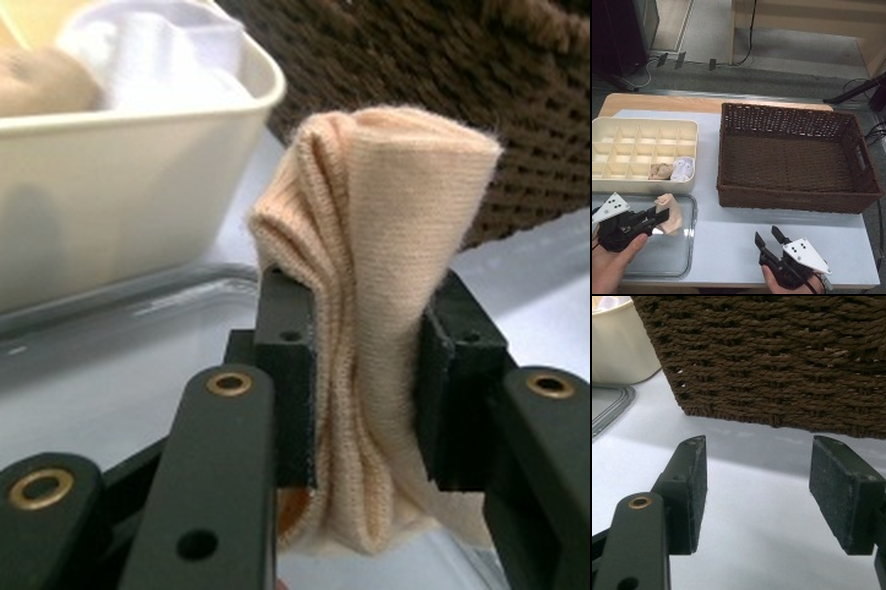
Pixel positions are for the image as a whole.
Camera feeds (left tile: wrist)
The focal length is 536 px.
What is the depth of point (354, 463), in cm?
9.5
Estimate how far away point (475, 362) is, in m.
0.077
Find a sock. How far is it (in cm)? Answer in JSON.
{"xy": [372, 332], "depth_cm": 9.2}
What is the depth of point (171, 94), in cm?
16.5
